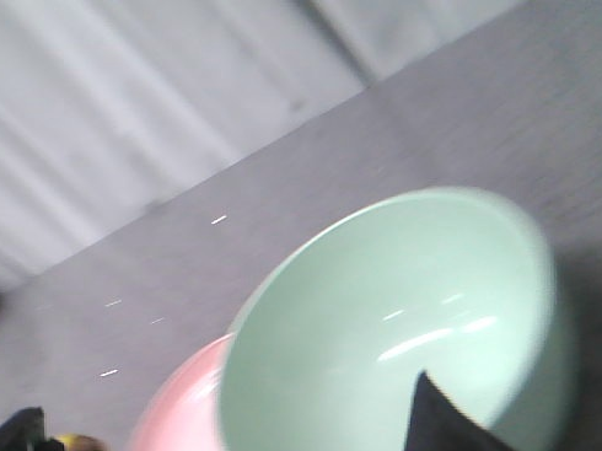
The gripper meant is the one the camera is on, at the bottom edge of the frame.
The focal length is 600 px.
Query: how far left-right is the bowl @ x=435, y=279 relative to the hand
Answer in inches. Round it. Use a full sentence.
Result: The sideways correction needed to align the end effector with the bowl @ x=435, y=279 is 5 inches to the right.
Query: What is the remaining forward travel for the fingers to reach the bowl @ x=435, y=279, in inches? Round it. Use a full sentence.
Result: Looking down the gripper's axis, the fingertips are behind the bowl @ x=435, y=279 by 10 inches.
